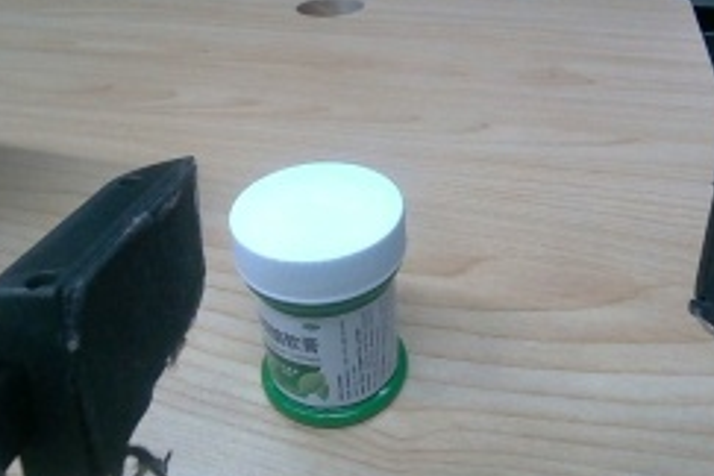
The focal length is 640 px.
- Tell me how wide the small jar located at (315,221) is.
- My estimate is 32 mm.
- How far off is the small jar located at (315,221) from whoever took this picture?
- 144 mm.
